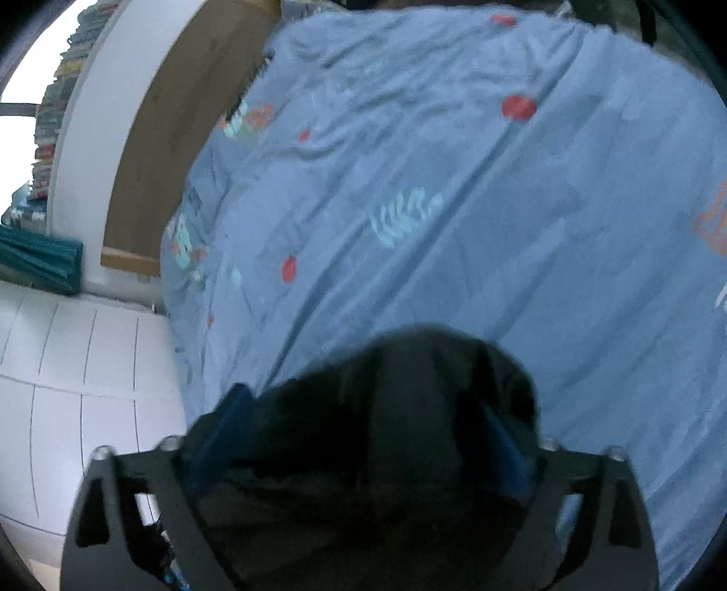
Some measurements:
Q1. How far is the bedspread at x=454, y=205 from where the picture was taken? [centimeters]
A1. Somewhere near 23.2 cm.

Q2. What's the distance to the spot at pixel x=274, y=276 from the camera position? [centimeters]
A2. Roughly 44.3 cm from the viewpoint.

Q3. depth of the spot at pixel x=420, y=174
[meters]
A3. I'd estimate 0.264 m.

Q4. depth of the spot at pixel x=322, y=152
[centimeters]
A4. It's 39.7 cm away.

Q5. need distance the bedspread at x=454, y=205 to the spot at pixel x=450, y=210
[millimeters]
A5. My estimate is 7 mm.

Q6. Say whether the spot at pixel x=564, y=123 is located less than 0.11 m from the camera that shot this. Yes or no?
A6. No

